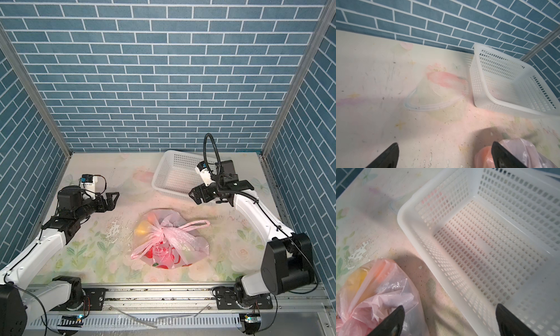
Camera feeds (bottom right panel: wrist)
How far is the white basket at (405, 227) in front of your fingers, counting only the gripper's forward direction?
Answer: around 5.1 inches
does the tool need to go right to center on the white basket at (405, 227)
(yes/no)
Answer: no
